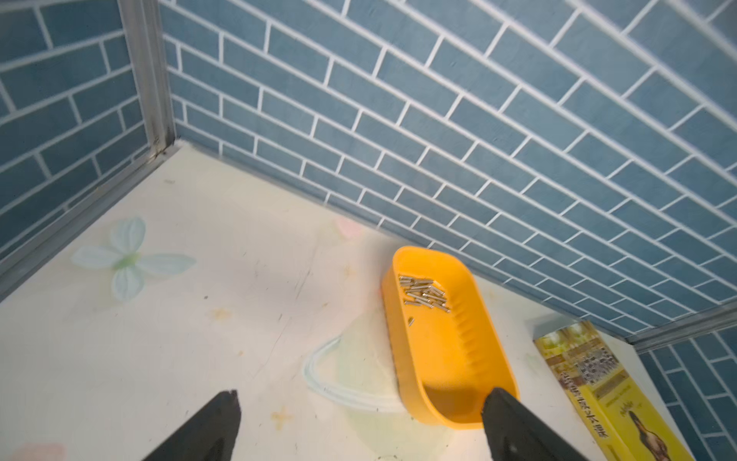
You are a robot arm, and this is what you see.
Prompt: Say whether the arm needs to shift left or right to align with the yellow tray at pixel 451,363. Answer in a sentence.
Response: To grasp the yellow tray, the jaws have to slide right.

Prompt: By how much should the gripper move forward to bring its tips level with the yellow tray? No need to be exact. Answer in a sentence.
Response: Counting only the direction the gripper points, the yellow tray is ahead of the jaw tips by 23 cm.

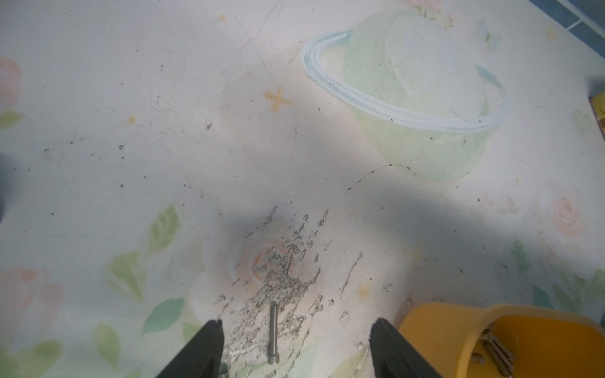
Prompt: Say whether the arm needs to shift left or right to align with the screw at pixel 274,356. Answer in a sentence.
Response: To grasp the screw at pixel 274,356, the jaws have to slide left.

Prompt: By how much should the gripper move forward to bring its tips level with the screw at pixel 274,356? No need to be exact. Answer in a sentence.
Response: Counting only the direction the gripper points, the screw at pixel 274,356 is ahead of the jaw tips by 3 cm.

